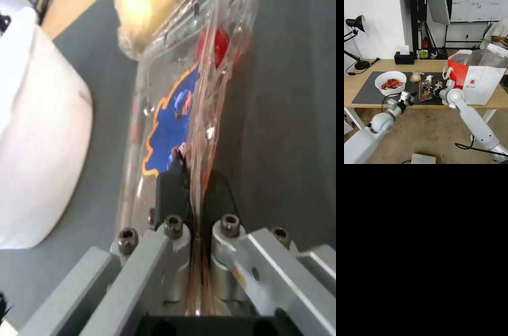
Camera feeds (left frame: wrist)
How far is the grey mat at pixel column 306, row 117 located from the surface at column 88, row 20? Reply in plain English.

distance from the grey mat at pixel column 306, row 117 to the surface at column 88, row 20 is roughly 37.5 cm

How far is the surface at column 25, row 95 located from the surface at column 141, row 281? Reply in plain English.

distance from the surface at column 25, row 95 to the surface at column 141, row 281 is roughly 19.4 cm

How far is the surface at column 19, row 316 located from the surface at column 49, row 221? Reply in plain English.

distance from the surface at column 19, row 316 to the surface at column 49, row 221 is roughly 9.1 cm

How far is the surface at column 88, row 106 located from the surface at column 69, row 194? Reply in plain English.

distance from the surface at column 88, row 106 to the surface at column 69, row 194 is roughly 8.3 cm

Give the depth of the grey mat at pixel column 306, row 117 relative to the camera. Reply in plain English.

Seen from the camera, the grey mat at pixel column 306, row 117 lies at a depth of 13.3 cm.

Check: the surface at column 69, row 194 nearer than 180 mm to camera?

No

